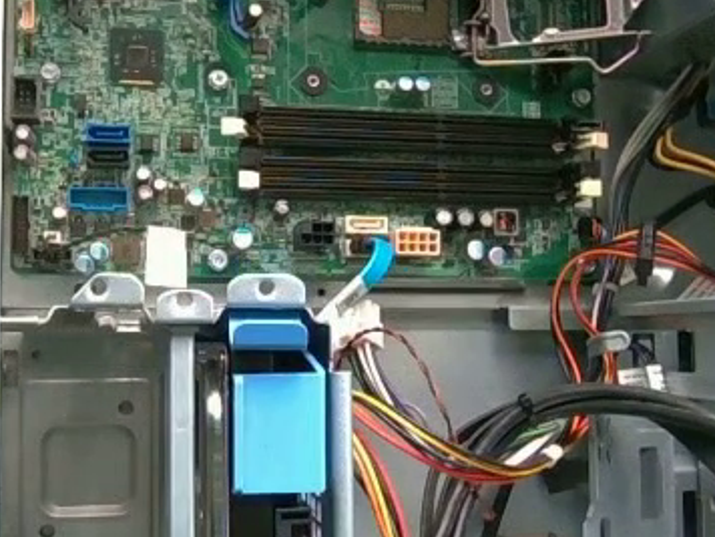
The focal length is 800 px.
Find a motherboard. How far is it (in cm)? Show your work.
Location: (270, 73)
Edge pixels: (17, 40), (585, 43)
Size in the image = √((585 − 17)² + (43 − 40)²) = 568 px
True size ≈ 23.2 cm
Distance = focal length × true size ÷ size in the image = 800 × 23.2 ÷ 568 = 32.7 cm
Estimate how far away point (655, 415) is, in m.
0.260
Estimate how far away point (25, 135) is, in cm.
29.8
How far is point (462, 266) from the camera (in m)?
0.332
